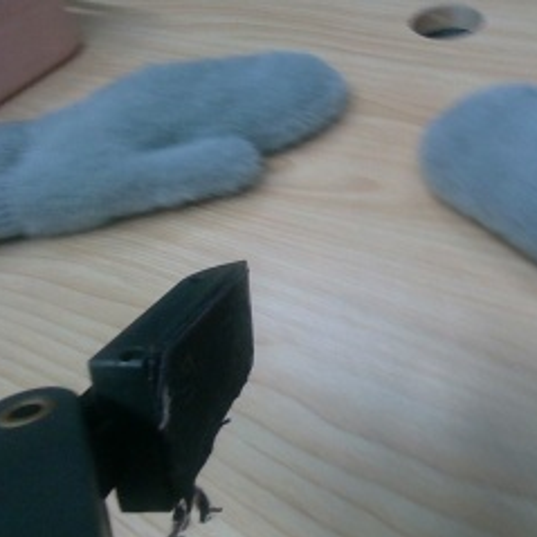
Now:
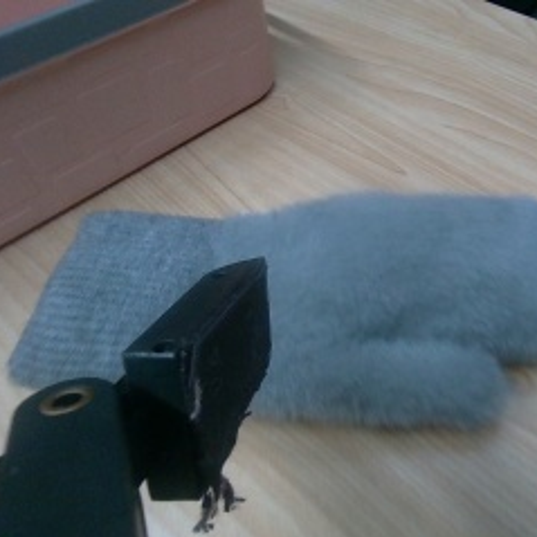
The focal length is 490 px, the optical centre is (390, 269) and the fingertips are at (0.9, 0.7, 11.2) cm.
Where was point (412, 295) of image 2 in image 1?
[178, 116]
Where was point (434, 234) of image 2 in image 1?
[193, 78]
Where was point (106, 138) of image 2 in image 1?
out of view
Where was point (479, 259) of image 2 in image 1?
[228, 84]
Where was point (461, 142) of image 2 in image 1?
[239, 45]
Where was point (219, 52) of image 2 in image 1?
[15, 12]
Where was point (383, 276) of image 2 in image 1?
[155, 107]
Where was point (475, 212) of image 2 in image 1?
[227, 62]
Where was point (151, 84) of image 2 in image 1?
out of view
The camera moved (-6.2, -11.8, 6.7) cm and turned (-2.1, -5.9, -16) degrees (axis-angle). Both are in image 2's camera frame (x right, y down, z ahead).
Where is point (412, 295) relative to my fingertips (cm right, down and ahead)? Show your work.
In image 1: (178, 116)
Lens distortion: small
Without the rotation = (178, 116) rotated by (2.1, 5.9, 16) degrees = (283, 57)
Disparity in y = 57 − 295 = -238 px
Pixels from centre = 57 − 269 = -212 px
Depth = (focal length × move down − pixels from centre × move ahead) ÷ disparity = (490 × (-11.8) − (-212) × 6.7) ÷ (-238) = (-5782 − (-1420.4)) ÷ (-238) = -4361.6 ÷ (-238) = 18.3 cm
Right of the camera = (x − centre x) × depth ÷ focal length = (412 − 390) × 18.3 ÷ 490 = 0.8 cm
Down from the camera = (y − centre y) × depth ÷ focal length = (295 − 269) × 18.3 ÷ 490 = 1.0 cm
Offset = (right, down, depth) − fingertips = (0.8, 1.0, 18.3) − (0.9, 0.7, 11.2) = (-0.1, 0.3, 7.1) cm
Would closing now pinch that exact spot? no
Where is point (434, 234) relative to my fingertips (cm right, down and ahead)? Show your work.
In image 1: (193, 78)
Lens distortion: small
Without the rotation = (193, 78) rotated by (2.1, 5.9, 16) degrees = (307, 23)
Disparity in y = 23 − 234 = -211 px
Pixels from centre = 23 − 269 = -246 px
Depth = (focal length × move down − pixels from centre × move ahead) ÷ disparity = (490 × (-11.8) − (-246) × 6.7) ÷ (-211) = (-5782 − (-1648.2)) ÷ (-211) = -4133.8 ÷ (-211) = 19.6 cm
Right of the camera = (x − centre x) × depth ÷ focal length = (434 − 390) × 19.6 ÷ 490 = 1.8 cm
Down from the camera = (y − centre y) × depth ÷ focal length = (234 − 269) × 19.6 ÷ 490 = -1.4 cm
Offset = (right, down, depth) − fingertips = (1.8, -1.4, 19.6) − (0.9, 0.7, 11.2) = (0.9, -2.1, 8.4) cm
Would closing now pinch that exact spot? no
